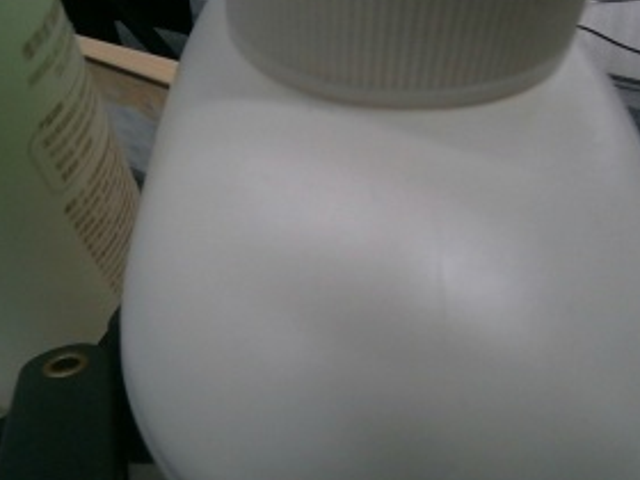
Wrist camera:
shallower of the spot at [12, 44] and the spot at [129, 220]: the spot at [12, 44]
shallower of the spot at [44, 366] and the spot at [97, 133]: the spot at [44, 366]
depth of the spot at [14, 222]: 0.100 m
